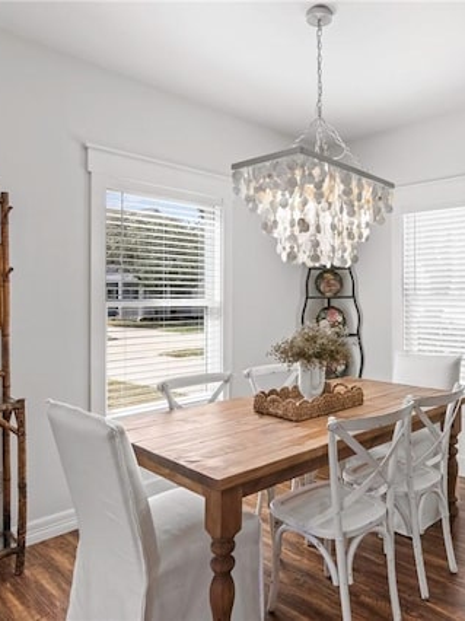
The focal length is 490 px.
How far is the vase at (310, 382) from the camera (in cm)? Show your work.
Opposite edges: (310, 364), (310, 401)
True span ≈ 18.9 cm
Span in pixels = 401 − 364 = 37 px
Distance from the camera = focal length × true span ÷ span in pixels = 490 × 18.9 ÷ 37 = 250.3 cm
